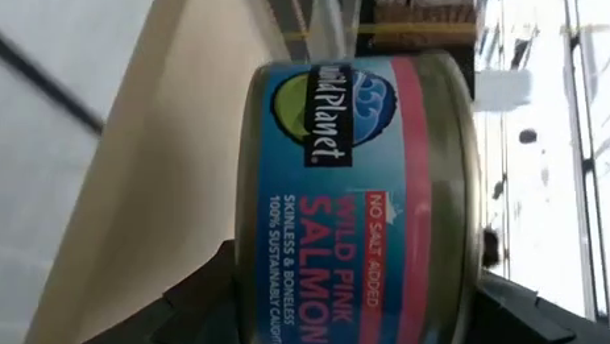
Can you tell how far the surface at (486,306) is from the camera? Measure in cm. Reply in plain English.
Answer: Roughly 7.5 cm from the viewpoint.
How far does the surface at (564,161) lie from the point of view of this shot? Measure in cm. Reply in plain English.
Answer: About 311.0 cm.
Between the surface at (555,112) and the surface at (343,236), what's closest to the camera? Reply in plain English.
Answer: The surface at (343,236) is in front.
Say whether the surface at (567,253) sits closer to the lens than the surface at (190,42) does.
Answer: No.
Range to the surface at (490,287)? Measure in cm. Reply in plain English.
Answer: The surface at (490,287) sits about 7.9 cm away.
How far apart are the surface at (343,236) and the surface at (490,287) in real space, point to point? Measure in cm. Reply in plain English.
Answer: About 2.9 cm, straight-line.
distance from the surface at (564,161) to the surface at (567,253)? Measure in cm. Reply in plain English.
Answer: About 66.2 cm, straight-line.
